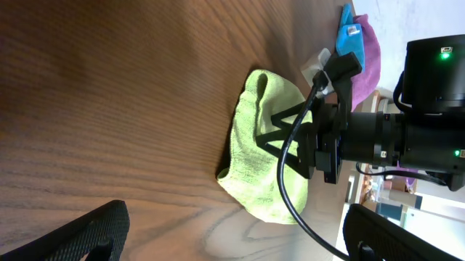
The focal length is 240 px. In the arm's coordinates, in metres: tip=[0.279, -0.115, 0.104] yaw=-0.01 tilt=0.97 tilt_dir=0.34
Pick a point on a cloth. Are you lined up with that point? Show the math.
Cloth: at (251, 155)
Spot straight below the gripper: (97, 161)
Gap right in the image ≈ 0.182 m
Gap up in the image ≈ -0.033 m (measured parallel to the ground, though from here the point appears above the landing spot)
Image right, in the arm's axes = (cos(yaw), sin(yaw)) = (cos(-0.01), sin(-0.01)) = (1.000, -0.010)
Image up, in the arm's axes = (-sin(yaw), cos(yaw)) = (0.010, 1.000)
Move = gap right · image right + gap up · image up = 0.182 · (1.000, -0.010) + (-0.033) · (0.010, 1.000) = (0.182, -0.035) m
Goal = tip + move = (0.279, -0.115) + (0.182, -0.035) = (0.461, -0.150) m
Distance to move = √(0.182² + (-0.035)²) = 0.185 m
Lined up (within 0.02 m)? 0.185 ≥ 0.02, so no
